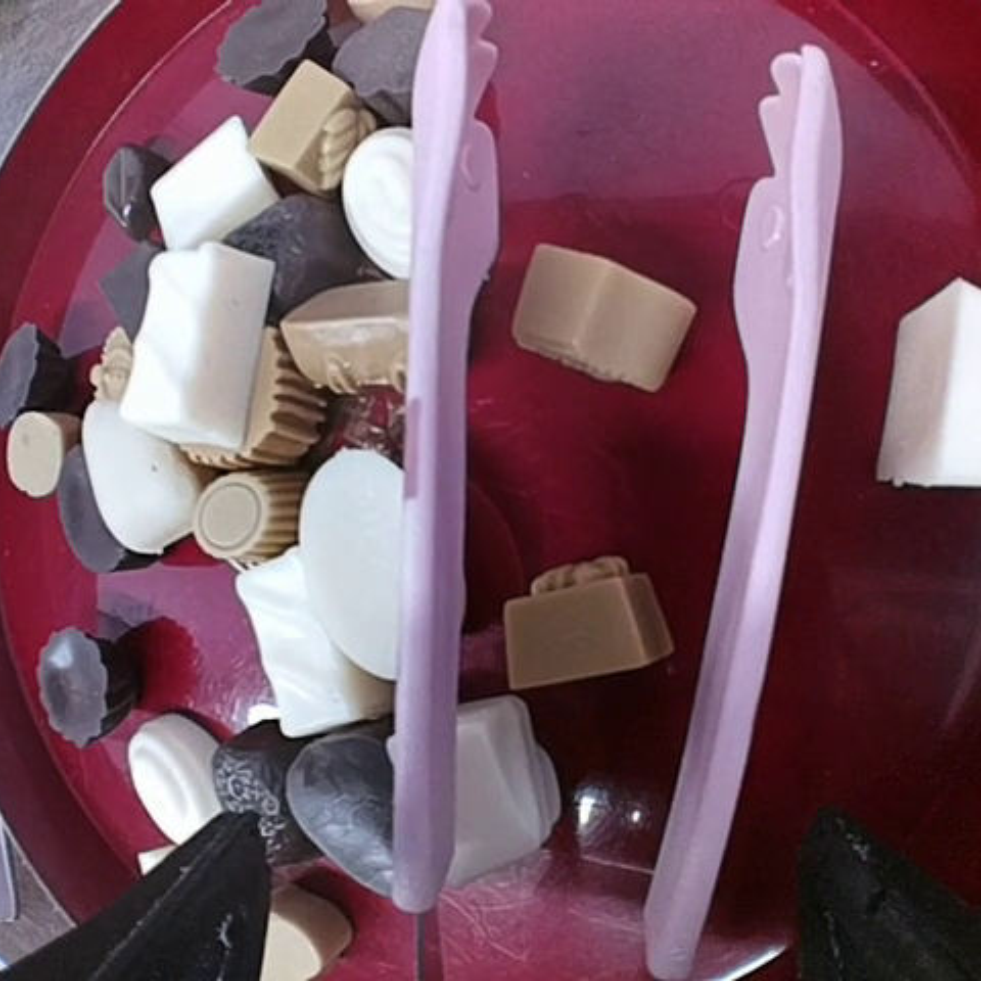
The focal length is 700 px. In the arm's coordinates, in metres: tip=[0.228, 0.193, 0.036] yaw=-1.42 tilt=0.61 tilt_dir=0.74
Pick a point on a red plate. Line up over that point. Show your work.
Red plate: at (953, 663)
Where the gripper would land: (541, 841)
Offset right in the picture: about 0.064 m
Offset up in the picture: about 0.025 m
Picture right, in the arm's axes = (cos(yaw), sin(yaw)) = (cos(-1.42), sin(-1.42)) = (0.150, -0.989)
Picture up, in the arm's axes = (-sin(yaw), cos(yaw)) = (0.989, 0.150)
Move = offset right * picture right + offset up * picture up = 0.064 * (0.150, -0.989) + 0.025 * (0.989, 0.150) = (0.034, -0.060) m
Target = tip + move = (0.228, 0.193) + (0.034, -0.060) = (0.262, 0.133) m
Length of the move = sqrt(0.034^2 + (-0.060)^2) = 0.069 m
Lined up before moving (within 0.02 m)? 0.069 >= 0.02, so no
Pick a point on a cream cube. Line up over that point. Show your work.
Cream cube: at (971, 352)
Where the gripper would land: (541, 841)
Offset right in the picture: about 0.063 m
Offset up in the picture: about 0.068 m
Picture right, in the arm's axes = (cos(yaw), sin(yaw)) = (cos(-1.42), sin(-1.42)) = (0.150, -0.989)
Picture up, in the arm's axes = (-sin(yaw), cos(yaw)) = (0.989, 0.150)
Move = offset right * picture right + offset up * picture up = 0.063 * (0.150, -0.989) + 0.068 * (0.989, 0.150) = (0.077, -0.052) m
Target = tip + move = (0.228, 0.193) + (0.077, -0.052) = (0.305, 0.141) m
Length of the move = sqrt(0.077^2 + (-0.052)^2) = 0.093 m
Lined up before moving (within 0.02 m)? 0.093 >= 0.02, so no
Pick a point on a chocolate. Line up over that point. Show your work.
Chocolate: at (31, 372)
Where the gripper would land: (541, 841)
Offset right in the picture: about -0.138 m
Offset up in the picture: about 0.092 m
Picture right, in the arm's axes = (cos(yaw), sin(yaw)) = (cos(-1.42), sin(-1.42)) = (0.150, -0.989)
Picture up, in the arm's axes = (-sin(yaw), cos(yaw)) = (0.989, 0.150)
Move = offset right * picture right + offset up * picture up = -0.138 * (0.150, -0.989) + 0.092 * (0.989, 0.150) = (0.070, 0.150) m
Target = tip + move = (0.228, 0.193) + (0.070, 0.150) = (0.298, 0.343) m
Length of the move = sqrt(0.070^2 + 0.150^2) = 0.166 m
Lined up before moving (within 0.02 m)? 0.166 >= 0.02, so no
